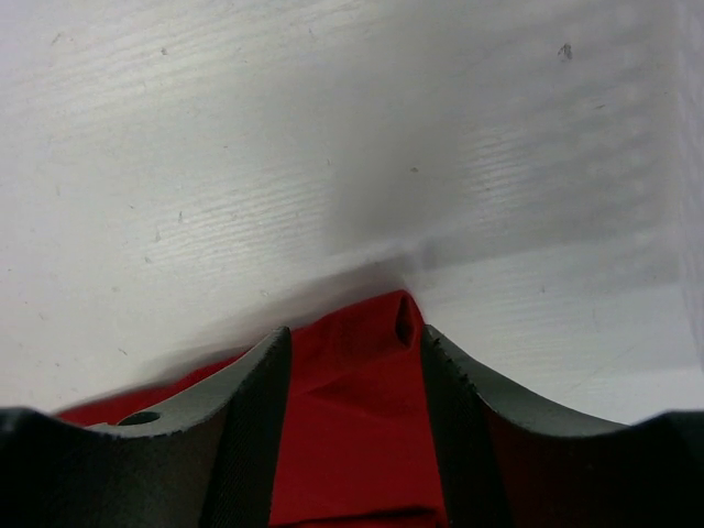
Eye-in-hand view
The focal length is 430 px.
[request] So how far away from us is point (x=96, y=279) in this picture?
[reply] 18.9 cm
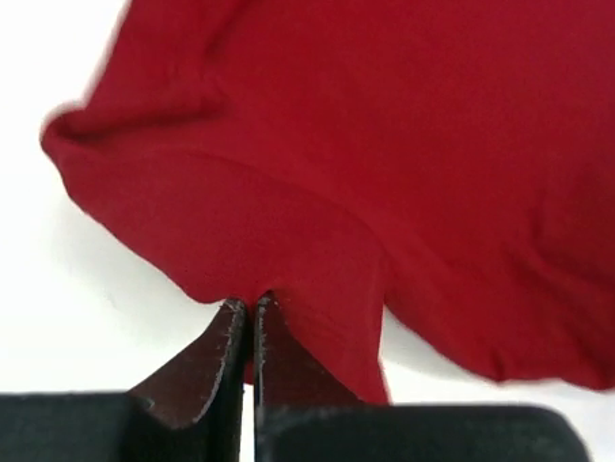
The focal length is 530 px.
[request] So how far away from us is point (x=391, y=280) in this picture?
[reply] 43.7 cm
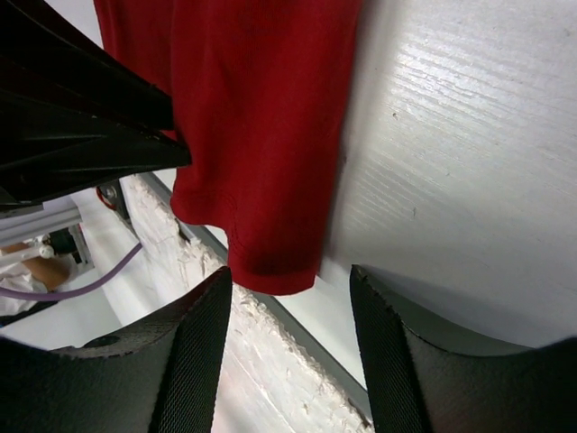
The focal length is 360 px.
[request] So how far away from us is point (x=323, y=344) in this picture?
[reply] 19.2 cm
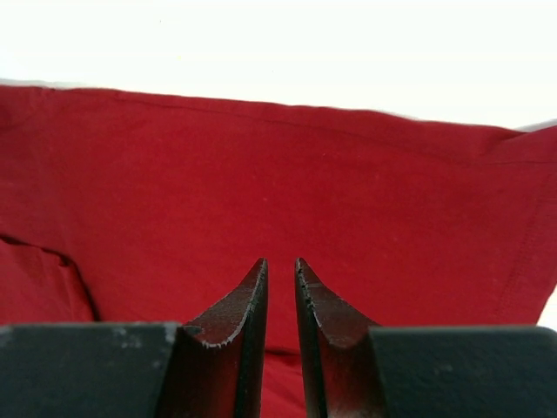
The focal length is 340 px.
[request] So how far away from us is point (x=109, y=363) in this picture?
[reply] 3.2 cm
